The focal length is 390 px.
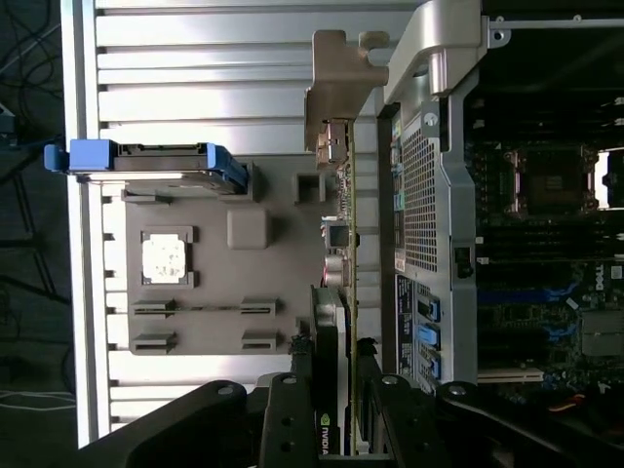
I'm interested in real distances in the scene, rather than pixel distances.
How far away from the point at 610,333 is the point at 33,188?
1540 mm

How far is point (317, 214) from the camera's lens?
1.336ft

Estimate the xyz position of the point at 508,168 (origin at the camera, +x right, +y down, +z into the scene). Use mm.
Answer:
(203, -73, 392)

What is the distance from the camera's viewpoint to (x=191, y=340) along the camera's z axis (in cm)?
40.6

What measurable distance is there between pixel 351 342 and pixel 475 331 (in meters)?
0.141

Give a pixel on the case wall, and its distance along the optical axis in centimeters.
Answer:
(429, 194), 28.6 centimeters

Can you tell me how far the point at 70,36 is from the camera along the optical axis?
410 mm

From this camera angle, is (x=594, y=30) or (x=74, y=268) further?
(x=74, y=268)

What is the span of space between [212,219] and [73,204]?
152 mm

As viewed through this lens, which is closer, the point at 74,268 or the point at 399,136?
the point at 399,136

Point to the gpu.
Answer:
(343,243)

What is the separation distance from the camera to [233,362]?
1.358ft

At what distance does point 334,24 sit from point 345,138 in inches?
12.85

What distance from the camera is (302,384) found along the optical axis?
10.6cm

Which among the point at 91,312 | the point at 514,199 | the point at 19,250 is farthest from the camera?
the point at 19,250

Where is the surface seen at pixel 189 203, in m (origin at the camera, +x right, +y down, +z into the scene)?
(-0.127, -0.037, 0.402)

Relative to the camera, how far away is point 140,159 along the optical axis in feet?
0.835

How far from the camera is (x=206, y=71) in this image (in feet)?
1.339

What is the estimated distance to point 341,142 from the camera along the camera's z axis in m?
0.141
